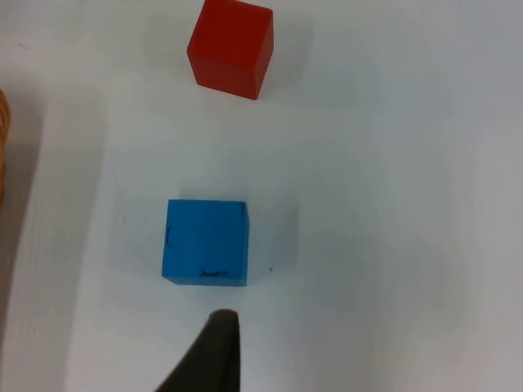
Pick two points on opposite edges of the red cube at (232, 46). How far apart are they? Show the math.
Physical size ≈ 6.3 cm
Endpoints: (191, 35), (271, 57)
Apparent size = sqrt((271 - 191)^2 + (57 - 35)^2) = 83 px
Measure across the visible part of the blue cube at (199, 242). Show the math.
Physical size ≈ 5.1 cm
Endpoints: (164, 241), (247, 244)
Apparent size = sqrt((247 - 164)^2 + (244 - 241)^2) = 83 px
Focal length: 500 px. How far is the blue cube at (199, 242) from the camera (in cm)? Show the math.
Depth = focal length * physical size / apparent size = 500 * 5.1 / 83 = 30.7 cm
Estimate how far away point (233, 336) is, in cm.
10.0
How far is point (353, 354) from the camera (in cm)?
33.2
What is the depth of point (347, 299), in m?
0.342
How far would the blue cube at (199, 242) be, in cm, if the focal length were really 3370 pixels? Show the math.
Depth = focal length * physical size / apparent size = 3370 * 5.1 / 83 = 207.1 cm
